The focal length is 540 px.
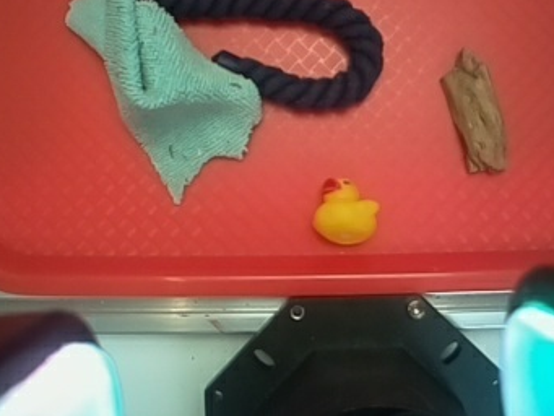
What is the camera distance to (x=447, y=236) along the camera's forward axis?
27.5cm

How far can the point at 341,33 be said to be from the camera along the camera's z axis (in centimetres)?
26.3

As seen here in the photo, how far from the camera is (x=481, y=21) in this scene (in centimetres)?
26.8

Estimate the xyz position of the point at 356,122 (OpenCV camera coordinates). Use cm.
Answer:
(4.1, -4.4, 27.5)

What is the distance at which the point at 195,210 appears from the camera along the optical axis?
28.2cm

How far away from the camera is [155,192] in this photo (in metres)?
0.28

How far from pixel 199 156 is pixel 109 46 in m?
0.07

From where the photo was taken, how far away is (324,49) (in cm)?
27.1

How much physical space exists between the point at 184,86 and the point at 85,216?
0.287 feet

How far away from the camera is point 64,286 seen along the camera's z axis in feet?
0.90

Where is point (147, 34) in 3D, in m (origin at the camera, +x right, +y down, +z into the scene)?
(-0.064, -0.084, 0.259)

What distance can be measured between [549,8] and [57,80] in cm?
26.5

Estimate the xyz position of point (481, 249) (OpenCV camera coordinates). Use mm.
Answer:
(106, 22, 274)

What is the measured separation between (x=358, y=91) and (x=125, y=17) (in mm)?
119

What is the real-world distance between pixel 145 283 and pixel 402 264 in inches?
5.02

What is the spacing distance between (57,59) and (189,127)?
0.269ft

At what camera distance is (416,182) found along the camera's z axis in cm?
27.5

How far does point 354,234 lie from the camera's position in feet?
0.88
